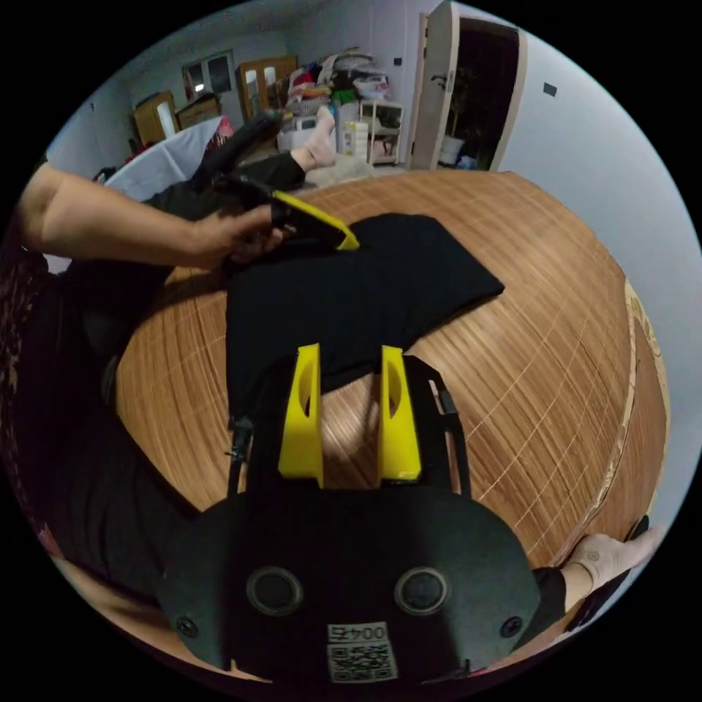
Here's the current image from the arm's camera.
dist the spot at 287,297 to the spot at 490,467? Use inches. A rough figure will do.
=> 13 inches
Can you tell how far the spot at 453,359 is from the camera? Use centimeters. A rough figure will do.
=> 24 centimeters
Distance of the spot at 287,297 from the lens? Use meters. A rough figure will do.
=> 0.24 meters
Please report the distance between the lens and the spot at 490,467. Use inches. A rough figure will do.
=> 7 inches
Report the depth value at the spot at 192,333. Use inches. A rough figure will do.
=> 10 inches
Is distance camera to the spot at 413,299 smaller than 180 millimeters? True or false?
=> False
